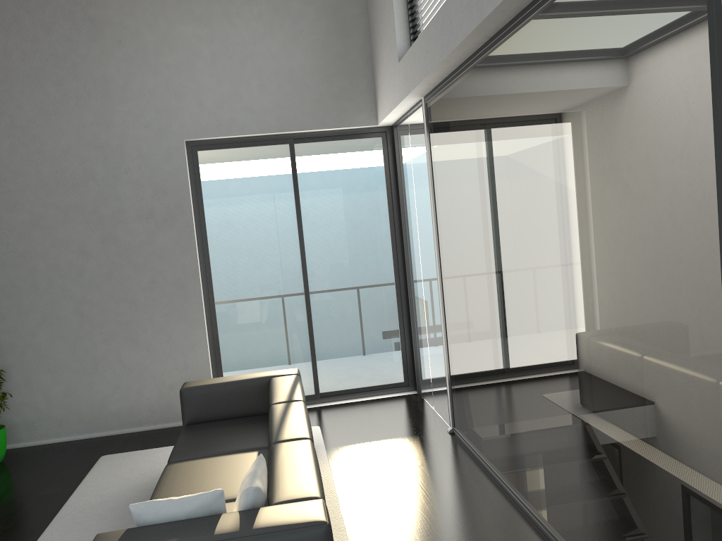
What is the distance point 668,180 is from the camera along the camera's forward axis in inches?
80.0

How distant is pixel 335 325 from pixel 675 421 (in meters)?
4.38

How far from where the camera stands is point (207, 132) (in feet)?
19.3

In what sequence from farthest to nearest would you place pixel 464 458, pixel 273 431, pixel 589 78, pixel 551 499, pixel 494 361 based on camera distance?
pixel 464 458, pixel 494 361, pixel 273 431, pixel 551 499, pixel 589 78

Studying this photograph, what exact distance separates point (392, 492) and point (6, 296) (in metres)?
4.01

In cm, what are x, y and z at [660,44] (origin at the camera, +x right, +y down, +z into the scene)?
(96, -72, 200)

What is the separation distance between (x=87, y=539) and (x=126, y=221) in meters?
2.96

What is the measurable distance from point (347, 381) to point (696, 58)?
4.97 meters

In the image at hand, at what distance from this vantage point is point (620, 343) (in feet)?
7.96

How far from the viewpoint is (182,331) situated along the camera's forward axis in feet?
19.6

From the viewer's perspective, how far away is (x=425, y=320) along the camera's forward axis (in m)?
5.69

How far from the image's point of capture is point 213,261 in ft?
19.9

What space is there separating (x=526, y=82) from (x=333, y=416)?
3.76m

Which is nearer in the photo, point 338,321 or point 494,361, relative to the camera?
point 494,361

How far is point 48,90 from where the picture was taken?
18.6 feet

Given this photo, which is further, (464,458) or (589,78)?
(464,458)

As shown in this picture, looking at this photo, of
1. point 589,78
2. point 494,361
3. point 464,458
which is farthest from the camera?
point 464,458

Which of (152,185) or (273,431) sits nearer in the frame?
(273,431)

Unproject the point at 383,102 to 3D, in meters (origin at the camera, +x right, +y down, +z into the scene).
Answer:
(0.20, -1.54, 5.73)

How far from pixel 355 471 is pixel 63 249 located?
342cm

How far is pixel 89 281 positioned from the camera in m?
5.82

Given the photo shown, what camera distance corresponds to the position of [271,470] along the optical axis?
2.92m

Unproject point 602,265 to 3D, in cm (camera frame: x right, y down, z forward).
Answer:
(96, -2, 250)
